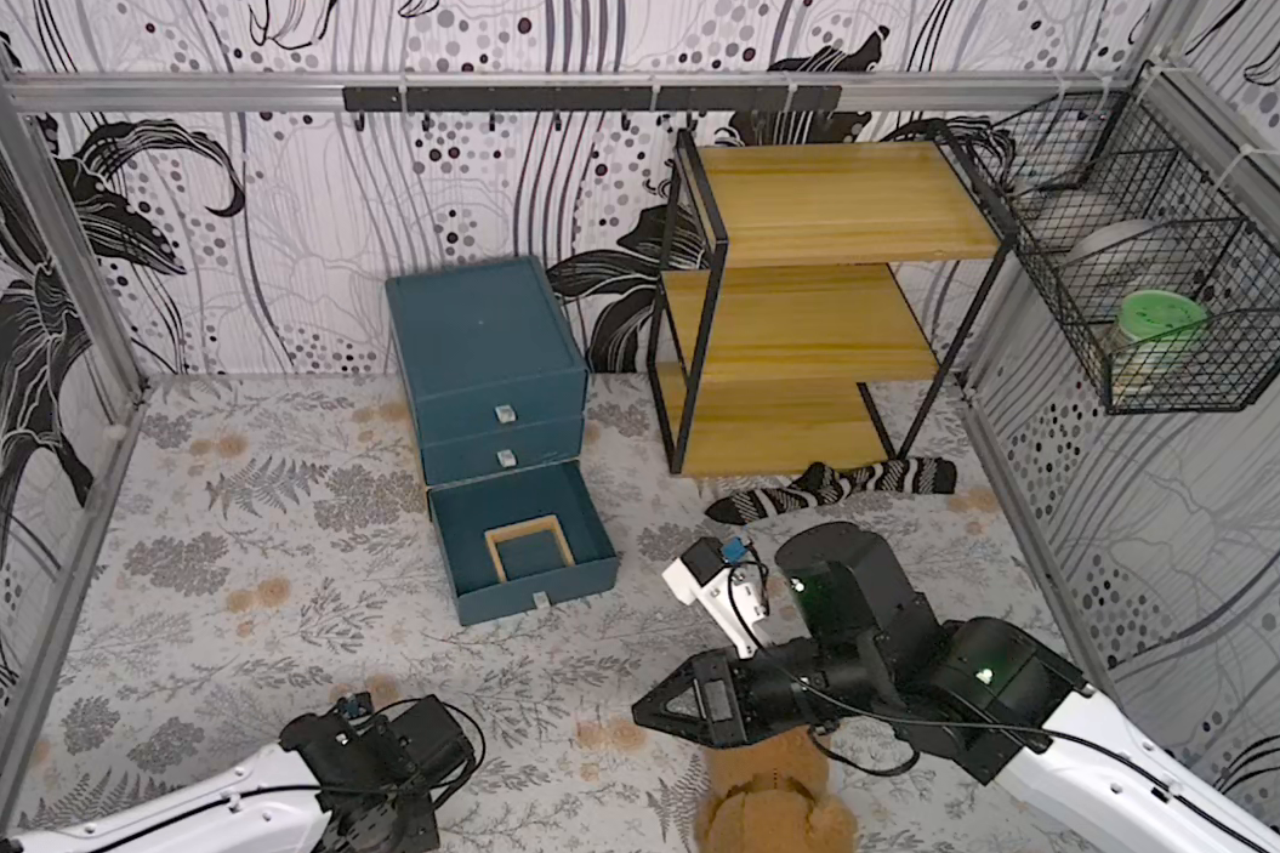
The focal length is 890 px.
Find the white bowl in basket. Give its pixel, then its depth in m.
(1138, 255), 0.805 m
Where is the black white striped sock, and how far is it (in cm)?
(818, 485), 109.4 cm
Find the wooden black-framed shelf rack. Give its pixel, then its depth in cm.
(781, 284), 113.6 cm
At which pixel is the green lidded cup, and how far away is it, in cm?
(1147, 314), 80.9 cm
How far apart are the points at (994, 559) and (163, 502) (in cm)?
101.2
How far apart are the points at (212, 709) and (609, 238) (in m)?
0.72
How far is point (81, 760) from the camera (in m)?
0.90
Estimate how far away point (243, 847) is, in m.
0.53
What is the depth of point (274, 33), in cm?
91.0
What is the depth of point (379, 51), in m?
0.93
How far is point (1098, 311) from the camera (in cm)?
85.7
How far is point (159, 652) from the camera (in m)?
0.98
